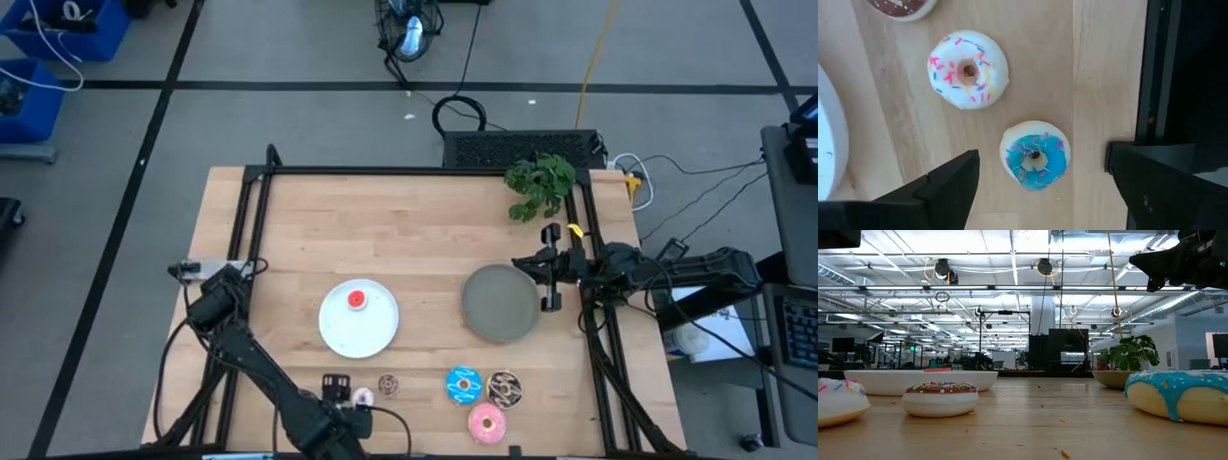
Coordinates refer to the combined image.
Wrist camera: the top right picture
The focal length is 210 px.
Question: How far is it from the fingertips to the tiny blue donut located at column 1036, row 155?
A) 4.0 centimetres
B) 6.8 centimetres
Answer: A

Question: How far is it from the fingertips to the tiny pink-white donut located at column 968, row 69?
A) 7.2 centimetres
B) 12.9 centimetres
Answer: A

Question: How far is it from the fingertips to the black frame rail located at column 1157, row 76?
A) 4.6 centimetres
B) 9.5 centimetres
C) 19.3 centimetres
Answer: B

